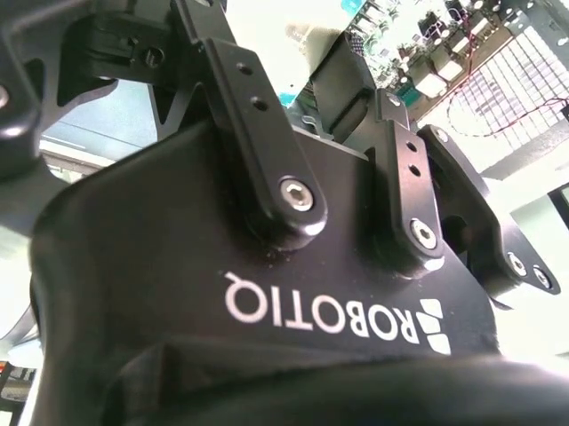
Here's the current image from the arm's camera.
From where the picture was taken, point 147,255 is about 6.1 centimeters away.
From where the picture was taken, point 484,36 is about 28.2 centimeters away.
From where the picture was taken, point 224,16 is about 12.0 centimeters away.
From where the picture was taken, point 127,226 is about 6.2 centimeters away.
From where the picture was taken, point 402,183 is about 9.5 centimeters away.
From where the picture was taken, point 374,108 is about 13.0 centimeters away.
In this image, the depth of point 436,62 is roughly 30.6 centimeters.
